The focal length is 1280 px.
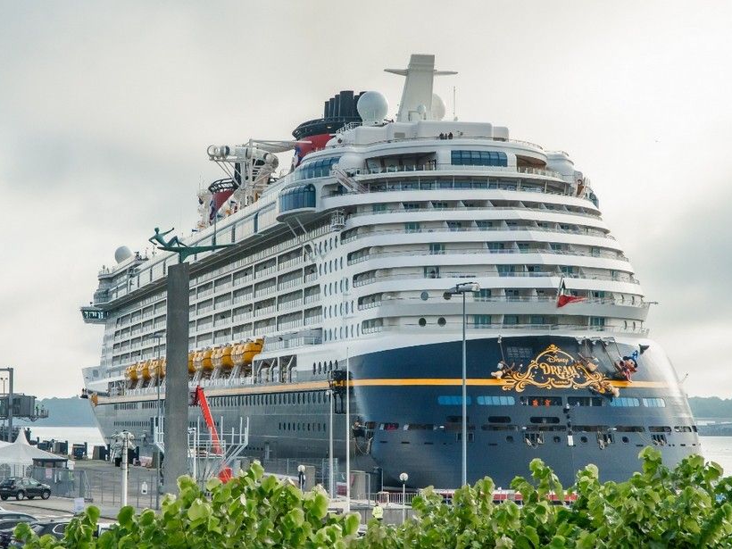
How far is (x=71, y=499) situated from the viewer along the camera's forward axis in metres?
63.8

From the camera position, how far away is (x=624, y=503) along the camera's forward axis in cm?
1477

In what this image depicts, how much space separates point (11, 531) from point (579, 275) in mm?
30725

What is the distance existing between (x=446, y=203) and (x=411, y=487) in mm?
15138

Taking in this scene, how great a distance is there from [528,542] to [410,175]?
166ft

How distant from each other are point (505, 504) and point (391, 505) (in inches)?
1364

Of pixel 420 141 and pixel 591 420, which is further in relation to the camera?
pixel 420 141

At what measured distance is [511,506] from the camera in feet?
47.5

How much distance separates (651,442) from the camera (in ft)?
188

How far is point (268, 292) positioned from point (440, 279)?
779 inches

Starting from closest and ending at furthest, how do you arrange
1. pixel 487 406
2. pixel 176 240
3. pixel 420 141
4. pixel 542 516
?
pixel 542 516 → pixel 176 240 → pixel 487 406 → pixel 420 141

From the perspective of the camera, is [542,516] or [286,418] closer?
[542,516]

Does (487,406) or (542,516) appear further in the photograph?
(487,406)

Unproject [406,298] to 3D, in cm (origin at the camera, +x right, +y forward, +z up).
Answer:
(189, 5985, -113)

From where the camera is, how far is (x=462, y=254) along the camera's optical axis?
60.3 m

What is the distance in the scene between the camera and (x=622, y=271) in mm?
62636

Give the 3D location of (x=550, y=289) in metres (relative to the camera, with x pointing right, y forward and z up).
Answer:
(8.47, 59.23, -0.70)

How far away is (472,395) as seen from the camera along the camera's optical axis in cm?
5511

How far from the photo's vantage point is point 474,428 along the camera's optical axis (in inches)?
2154

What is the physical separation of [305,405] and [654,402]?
17.8 meters

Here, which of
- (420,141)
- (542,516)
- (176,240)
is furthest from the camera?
(420,141)

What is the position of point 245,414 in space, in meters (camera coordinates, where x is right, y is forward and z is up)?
(-7.07, 74.92, -8.26)

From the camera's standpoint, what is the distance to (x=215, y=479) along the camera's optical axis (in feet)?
44.2
